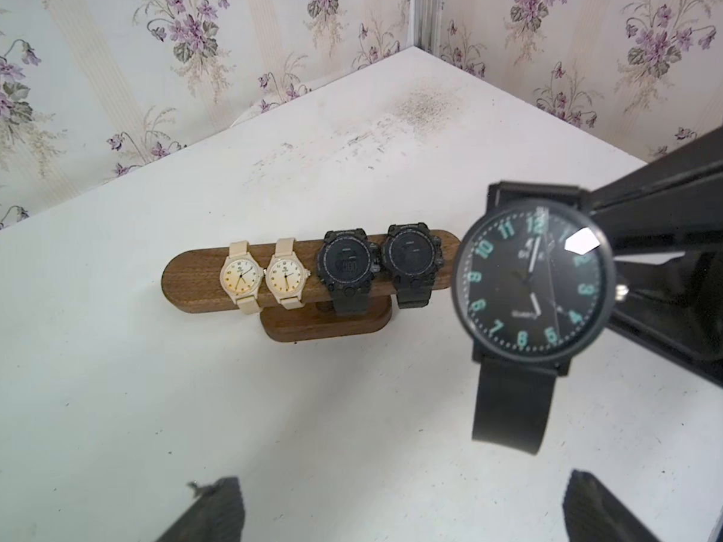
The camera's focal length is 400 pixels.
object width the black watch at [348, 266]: 49 millimetres.
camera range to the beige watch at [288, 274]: 329 millimetres.
